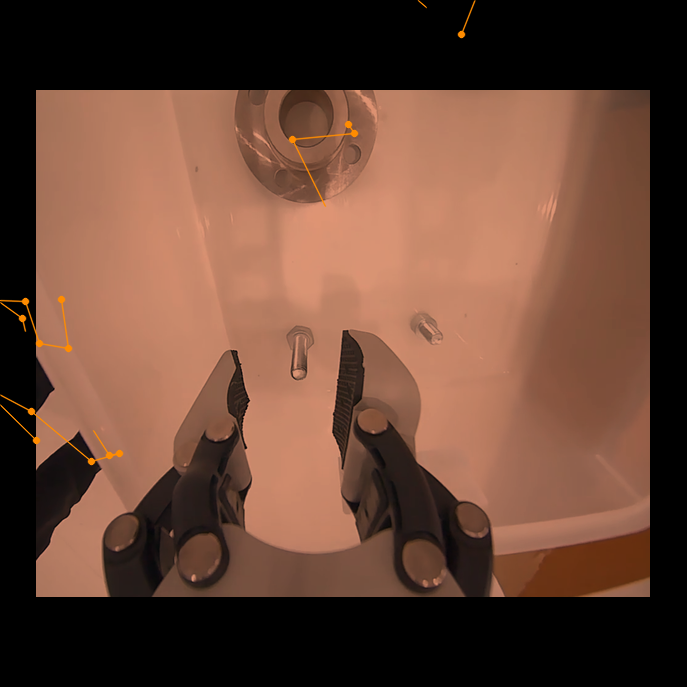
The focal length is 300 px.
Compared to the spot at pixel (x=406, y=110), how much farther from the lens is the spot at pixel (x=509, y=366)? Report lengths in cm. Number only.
6.4

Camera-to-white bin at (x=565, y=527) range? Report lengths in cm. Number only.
11.2

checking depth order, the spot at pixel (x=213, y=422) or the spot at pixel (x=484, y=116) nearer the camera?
spot at pixel (x=213, y=422)

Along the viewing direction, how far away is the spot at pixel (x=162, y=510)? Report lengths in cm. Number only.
6.7

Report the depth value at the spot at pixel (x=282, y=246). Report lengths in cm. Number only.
14.5

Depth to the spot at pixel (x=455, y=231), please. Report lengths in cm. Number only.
15.0

